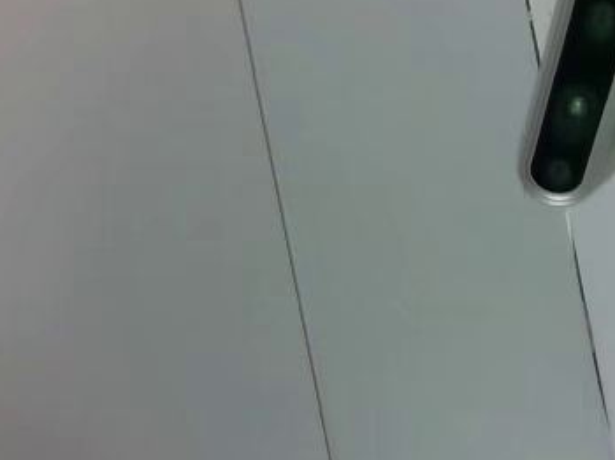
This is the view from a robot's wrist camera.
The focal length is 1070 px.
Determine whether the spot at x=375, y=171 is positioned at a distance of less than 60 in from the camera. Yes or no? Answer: Yes.
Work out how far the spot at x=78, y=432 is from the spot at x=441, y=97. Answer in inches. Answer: 16.2 in.
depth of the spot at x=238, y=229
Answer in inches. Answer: 23.9 in.
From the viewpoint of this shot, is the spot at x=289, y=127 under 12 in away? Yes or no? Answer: No.
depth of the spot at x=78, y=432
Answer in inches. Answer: 19.8 in.
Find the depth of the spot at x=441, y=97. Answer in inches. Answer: 31.4 in.
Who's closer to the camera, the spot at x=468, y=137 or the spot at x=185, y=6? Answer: The spot at x=185, y=6.
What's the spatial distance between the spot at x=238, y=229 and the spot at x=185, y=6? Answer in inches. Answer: 5.0 in.
